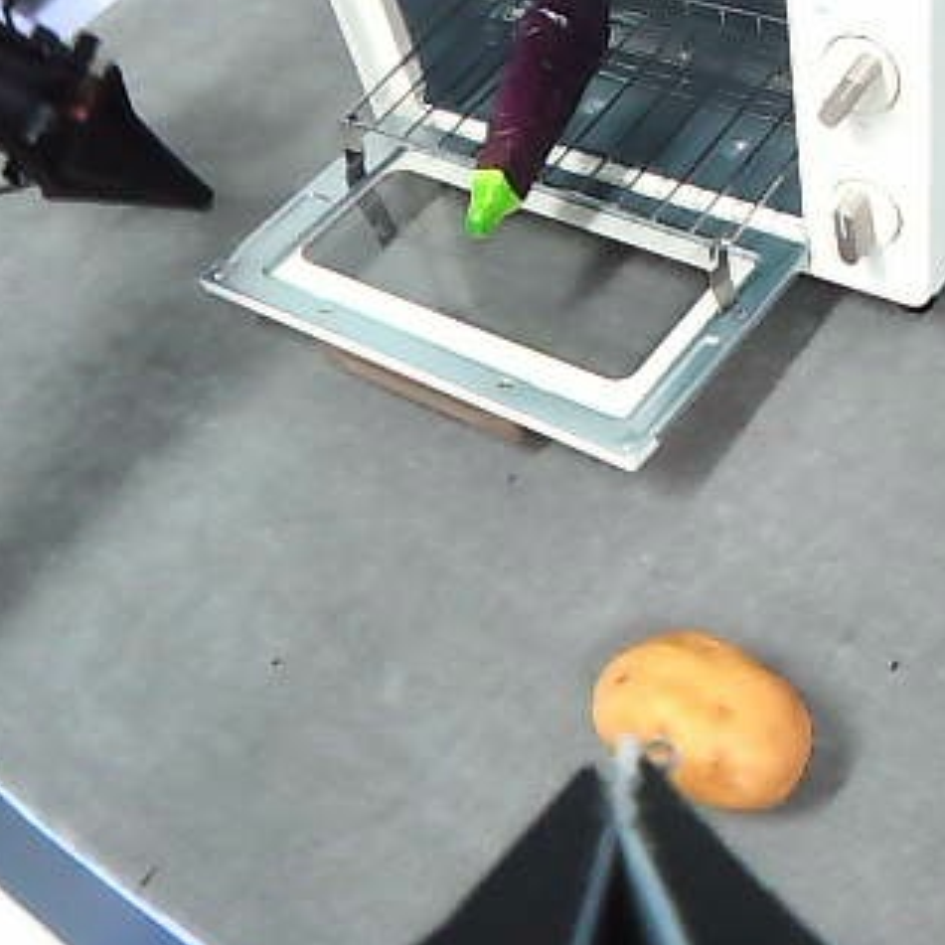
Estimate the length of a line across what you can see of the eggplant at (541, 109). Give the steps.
Actual size ≈ 3.7 cm
Opposite edges: (498, 91), (567, 120)
Size in pixels = √((567 − 498)² + (120 − 91)²) = 75 px
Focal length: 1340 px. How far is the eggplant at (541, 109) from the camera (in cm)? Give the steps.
Depth = focal length × actual size / size in pixels = 1340 × 3.7 / 75 = 66.1 cm
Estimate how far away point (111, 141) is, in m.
0.68
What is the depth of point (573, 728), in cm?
57.8
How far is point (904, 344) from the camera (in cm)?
67.5
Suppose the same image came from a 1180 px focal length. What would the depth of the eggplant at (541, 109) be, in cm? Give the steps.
Depth = focal length × actual size / size in pixels = 1180 × 3.7 / 75 = 58.2 cm
